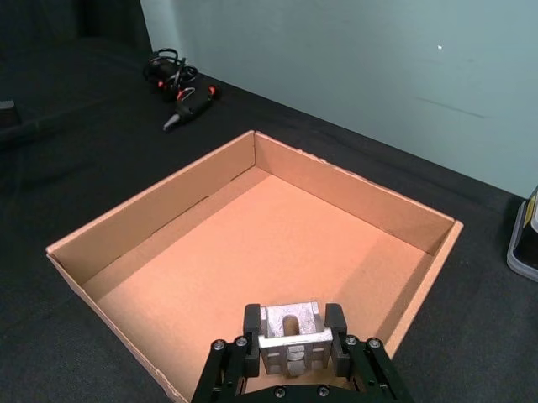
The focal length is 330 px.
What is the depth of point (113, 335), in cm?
21.0
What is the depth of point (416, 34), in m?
0.550
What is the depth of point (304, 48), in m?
0.710
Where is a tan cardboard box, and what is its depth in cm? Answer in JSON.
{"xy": [262, 222], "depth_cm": 28.4}
